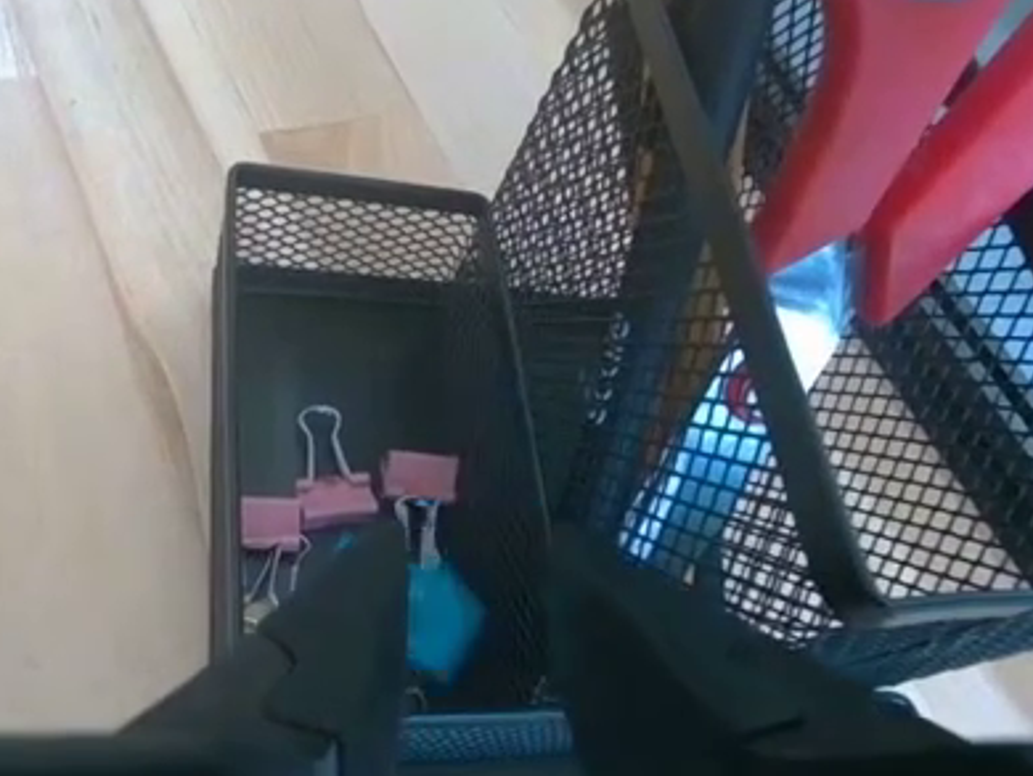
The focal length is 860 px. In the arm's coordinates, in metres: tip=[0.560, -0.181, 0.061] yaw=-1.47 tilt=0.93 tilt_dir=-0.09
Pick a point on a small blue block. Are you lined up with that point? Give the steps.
Small blue block: at (435, 615)
Spot straight below the gripper: (368, 705)
Gap right in the image: about 0.012 m
Gap up in the image: about 0.017 m
Image right, in the arm's axes = (cos(yaw), sin(yaw)) = (cos(-1.47), sin(-1.47)) = (0.101, -0.995)
Image up, in the arm's axes = (-sin(yaw), cos(yaw)) = (0.995, 0.101)
Move = gap right * image right + gap up * image up = 0.012 * (0.101, -0.995) + 0.017 * (0.995, 0.101) = (0.018, -0.010) m
Goal = tip + move = (0.560, -0.181) + (0.018, -0.010) = (0.578, -0.191) m
Distance to move = sqrt(0.018^2 + (-0.010)^2) = 0.021 m
Lined up (within 0.02 m)? 0.021 >= 0.02, so no
